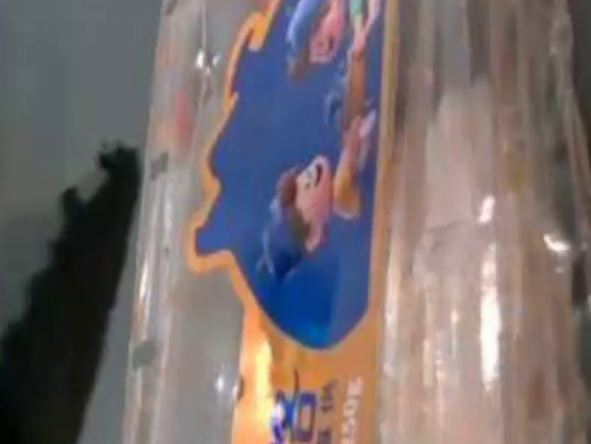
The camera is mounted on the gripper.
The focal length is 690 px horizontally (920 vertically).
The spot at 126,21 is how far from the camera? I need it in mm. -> The camera is 261 mm from the spot at 126,21.
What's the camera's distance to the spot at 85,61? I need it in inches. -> Around 10.9 in.
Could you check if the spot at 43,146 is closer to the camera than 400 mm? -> yes
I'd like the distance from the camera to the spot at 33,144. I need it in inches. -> 11.5 in or so.
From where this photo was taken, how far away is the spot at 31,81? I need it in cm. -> Looks like 30.7 cm.
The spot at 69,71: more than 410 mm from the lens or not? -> no
